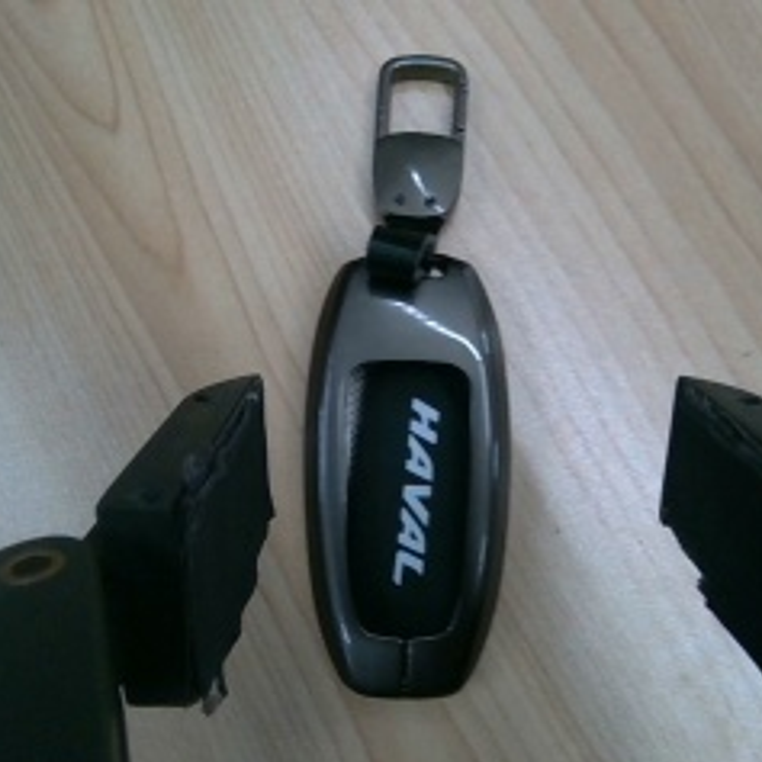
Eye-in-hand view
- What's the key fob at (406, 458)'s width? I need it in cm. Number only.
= 3.9
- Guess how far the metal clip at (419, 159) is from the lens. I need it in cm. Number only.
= 15.6
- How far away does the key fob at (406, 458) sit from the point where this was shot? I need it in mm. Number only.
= 143
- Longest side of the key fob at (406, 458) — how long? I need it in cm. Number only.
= 8.0
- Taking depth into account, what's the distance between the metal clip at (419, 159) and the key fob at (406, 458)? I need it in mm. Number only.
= 67
